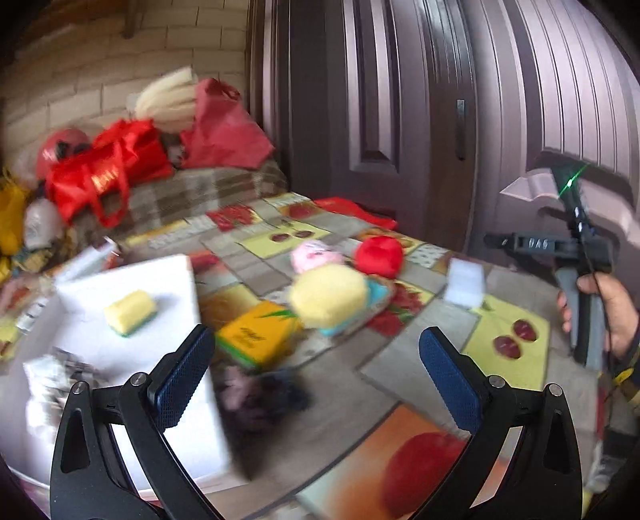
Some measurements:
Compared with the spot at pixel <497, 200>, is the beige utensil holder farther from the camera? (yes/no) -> no beige utensil holder in view
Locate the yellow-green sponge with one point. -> <130, 308>
